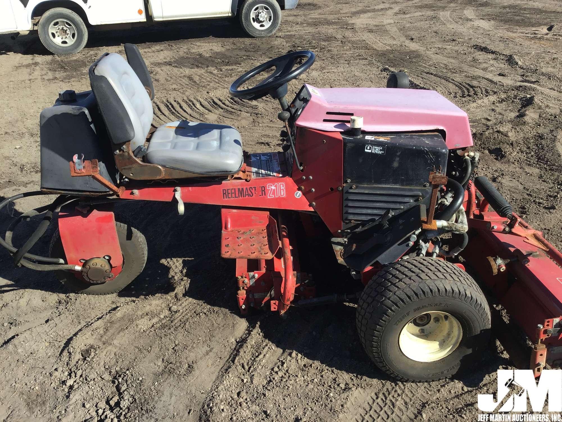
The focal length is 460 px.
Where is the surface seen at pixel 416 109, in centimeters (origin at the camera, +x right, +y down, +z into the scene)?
(86, -64, 296)

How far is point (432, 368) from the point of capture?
2.91m

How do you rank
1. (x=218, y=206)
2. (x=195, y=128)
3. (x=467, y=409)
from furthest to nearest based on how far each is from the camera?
(x=218, y=206) > (x=195, y=128) > (x=467, y=409)

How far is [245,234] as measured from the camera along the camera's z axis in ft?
10.5

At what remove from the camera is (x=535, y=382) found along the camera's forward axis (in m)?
2.87

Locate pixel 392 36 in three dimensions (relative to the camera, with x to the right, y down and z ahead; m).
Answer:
(2.38, -3.71, 9.91)

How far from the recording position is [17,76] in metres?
7.95

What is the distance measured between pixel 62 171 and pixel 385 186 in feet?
6.95

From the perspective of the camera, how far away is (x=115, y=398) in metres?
2.91

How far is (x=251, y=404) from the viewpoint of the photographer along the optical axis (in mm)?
2854

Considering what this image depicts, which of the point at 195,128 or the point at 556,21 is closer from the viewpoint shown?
the point at 195,128

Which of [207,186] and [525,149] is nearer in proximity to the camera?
[207,186]

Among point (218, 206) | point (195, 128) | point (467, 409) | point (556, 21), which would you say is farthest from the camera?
point (556, 21)

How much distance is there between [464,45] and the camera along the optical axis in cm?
924

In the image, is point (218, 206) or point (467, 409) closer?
point (467, 409)

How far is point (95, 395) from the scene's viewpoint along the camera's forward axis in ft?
9.62

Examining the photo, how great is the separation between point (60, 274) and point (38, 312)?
0.36 metres

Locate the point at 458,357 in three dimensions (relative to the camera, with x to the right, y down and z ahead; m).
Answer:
(1.11, 0.91, 2.91)

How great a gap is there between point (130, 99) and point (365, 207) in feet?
5.77

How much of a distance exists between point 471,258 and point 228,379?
200 centimetres

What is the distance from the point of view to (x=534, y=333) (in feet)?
9.14

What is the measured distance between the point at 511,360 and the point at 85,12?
29.8 feet

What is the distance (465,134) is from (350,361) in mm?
1669
